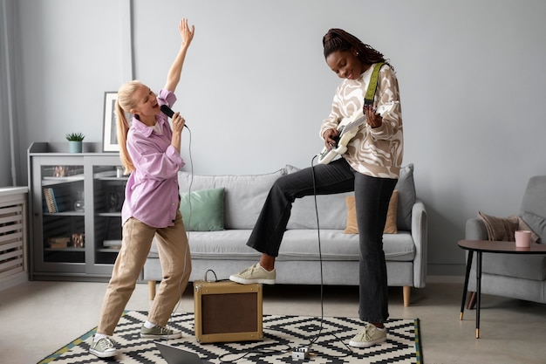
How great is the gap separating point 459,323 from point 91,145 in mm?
3300

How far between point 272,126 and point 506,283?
2.16 meters

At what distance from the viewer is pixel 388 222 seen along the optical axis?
15.1 feet

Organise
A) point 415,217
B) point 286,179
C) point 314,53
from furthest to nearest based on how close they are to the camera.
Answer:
point 314,53 > point 415,217 > point 286,179

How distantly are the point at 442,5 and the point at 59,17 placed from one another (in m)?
3.13

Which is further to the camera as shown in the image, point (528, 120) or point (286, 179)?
point (528, 120)

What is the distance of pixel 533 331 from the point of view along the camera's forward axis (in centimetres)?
377

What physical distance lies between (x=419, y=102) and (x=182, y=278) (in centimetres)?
249

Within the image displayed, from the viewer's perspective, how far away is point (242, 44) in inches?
209

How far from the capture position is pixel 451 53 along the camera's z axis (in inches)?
198

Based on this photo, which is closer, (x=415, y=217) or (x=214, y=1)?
(x=415, y=217)

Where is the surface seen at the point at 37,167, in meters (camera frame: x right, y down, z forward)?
(-1.86, -0.12, 5.27)

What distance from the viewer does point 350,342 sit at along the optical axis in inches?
136

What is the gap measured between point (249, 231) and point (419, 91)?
169 centimetres

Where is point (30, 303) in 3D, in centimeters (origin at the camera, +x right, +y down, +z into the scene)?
(-166, 83, 456)

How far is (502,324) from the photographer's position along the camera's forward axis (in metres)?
3.90

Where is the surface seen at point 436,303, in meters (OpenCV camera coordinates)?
(1.09, 0.81, 4.44)

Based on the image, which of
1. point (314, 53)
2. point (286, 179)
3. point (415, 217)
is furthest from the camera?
point (314, 53)

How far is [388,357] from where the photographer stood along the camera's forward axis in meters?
3.27

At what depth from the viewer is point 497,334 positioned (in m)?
3.69

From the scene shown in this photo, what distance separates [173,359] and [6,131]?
3.67 m

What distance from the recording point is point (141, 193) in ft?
11.1

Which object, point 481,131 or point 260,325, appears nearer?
point 260,325
